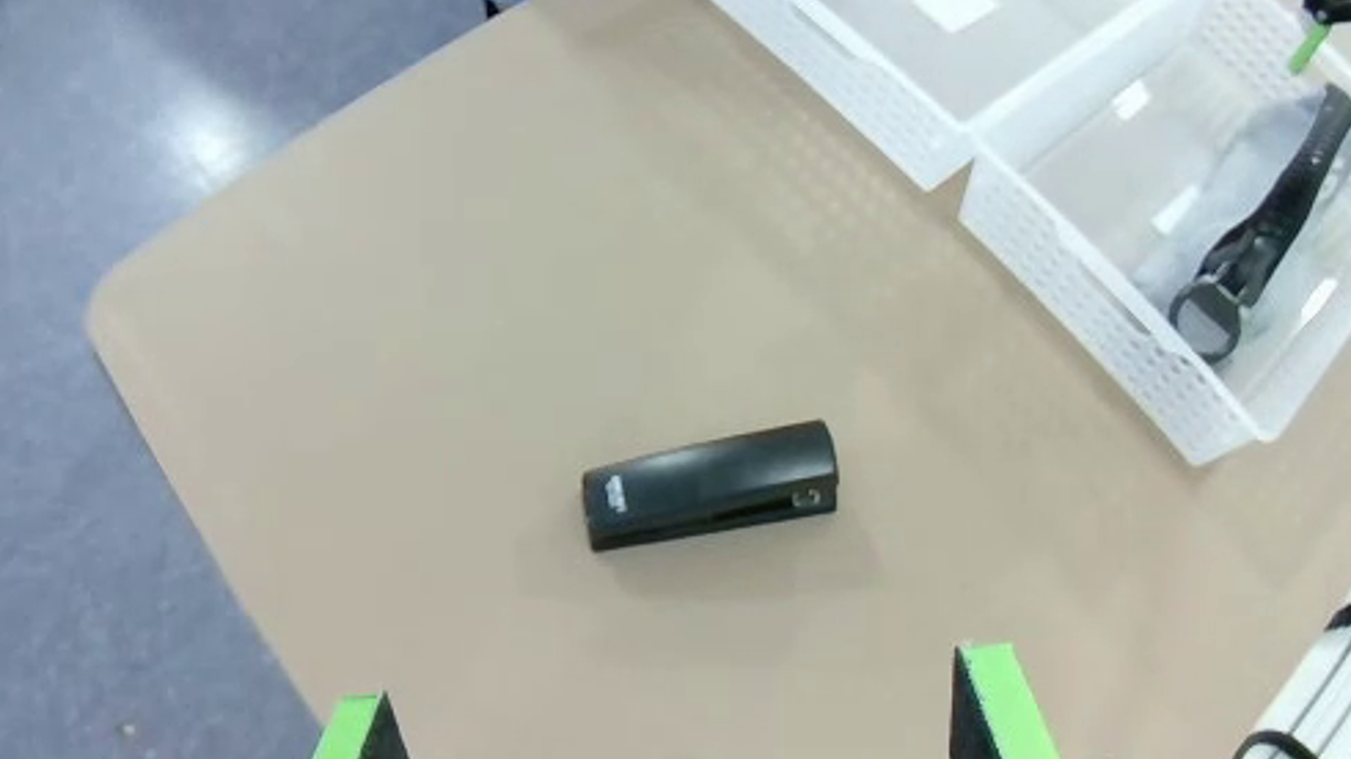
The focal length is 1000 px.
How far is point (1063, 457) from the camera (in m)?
0.481
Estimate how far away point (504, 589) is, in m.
0.464
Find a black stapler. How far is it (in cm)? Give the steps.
Position in the image: (766, 477)
Edges: (583, 506), (836, 464)
Size in the image = √((836 - 583)² + (506 - 464)²) = 256 px
Actual size ≈ 11.3 cm
Depth = focal length · actual size / size in the image = 1000 · 11.3 / 256 = 44.1 cm
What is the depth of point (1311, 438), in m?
0.479
